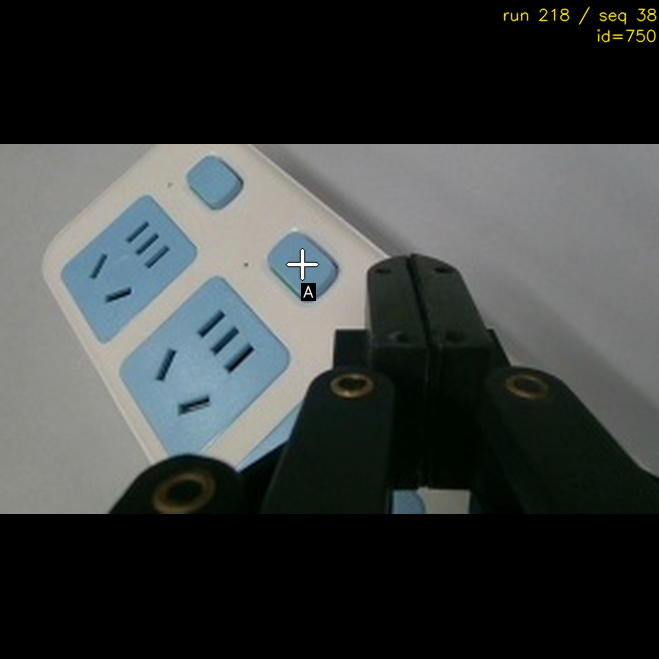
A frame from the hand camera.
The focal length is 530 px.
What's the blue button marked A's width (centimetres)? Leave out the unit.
1.2
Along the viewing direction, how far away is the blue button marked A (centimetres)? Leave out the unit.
12.5
